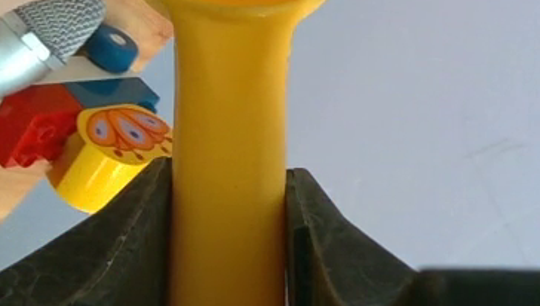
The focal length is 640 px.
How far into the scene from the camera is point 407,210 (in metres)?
0.456

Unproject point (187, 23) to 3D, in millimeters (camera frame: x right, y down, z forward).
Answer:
(-16, -25, 121)

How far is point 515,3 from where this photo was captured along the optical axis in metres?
0.455

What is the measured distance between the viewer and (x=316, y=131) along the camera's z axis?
1.545 feet

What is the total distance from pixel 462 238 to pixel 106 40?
0.275m

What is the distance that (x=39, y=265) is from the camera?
0.285ft

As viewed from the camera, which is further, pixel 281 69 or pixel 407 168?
pixel 407 168

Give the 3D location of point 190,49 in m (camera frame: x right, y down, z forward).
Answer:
(-0.015, -0.020, 0.121)

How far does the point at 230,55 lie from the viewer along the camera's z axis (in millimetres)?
120

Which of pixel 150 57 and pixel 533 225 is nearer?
pixel 150 57

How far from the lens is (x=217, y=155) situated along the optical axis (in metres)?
0.119

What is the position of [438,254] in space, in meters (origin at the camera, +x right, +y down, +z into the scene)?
(0.116, 0.069, 0.450)

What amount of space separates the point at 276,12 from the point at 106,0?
0.232 m

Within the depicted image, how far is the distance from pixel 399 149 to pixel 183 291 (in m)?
0.360

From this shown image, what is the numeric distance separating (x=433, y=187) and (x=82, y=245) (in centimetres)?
38.8

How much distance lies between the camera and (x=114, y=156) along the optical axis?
28.0cm

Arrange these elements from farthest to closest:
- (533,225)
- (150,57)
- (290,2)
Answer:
(533,225) → (150,57) → (290,2)

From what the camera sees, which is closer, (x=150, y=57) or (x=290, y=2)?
(x=290, y=2)

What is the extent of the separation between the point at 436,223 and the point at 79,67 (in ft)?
0.876

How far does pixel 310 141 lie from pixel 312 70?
5.3cm

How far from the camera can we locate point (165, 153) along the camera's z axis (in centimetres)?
30.9

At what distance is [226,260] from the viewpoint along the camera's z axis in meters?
0.117

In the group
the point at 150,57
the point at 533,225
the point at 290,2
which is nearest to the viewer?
the point at 290,2
